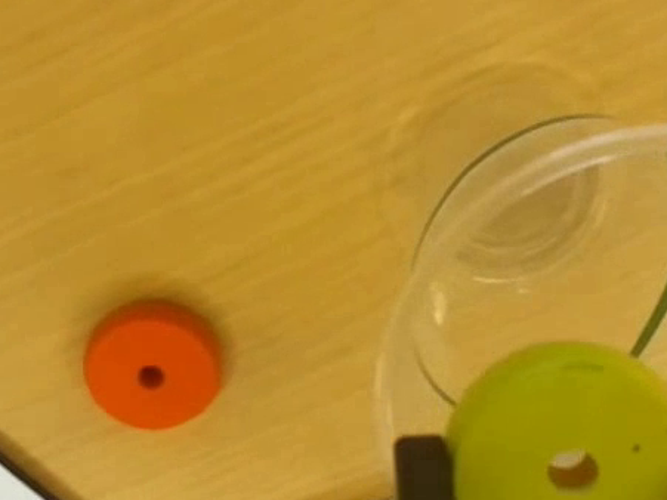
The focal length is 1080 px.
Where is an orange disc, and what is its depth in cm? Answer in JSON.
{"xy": [153, 358], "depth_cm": 29.3}
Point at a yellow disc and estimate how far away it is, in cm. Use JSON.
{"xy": [567, 432], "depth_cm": 15.9}
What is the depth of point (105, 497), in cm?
32.7
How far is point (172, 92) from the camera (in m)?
0.27
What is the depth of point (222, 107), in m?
0.27
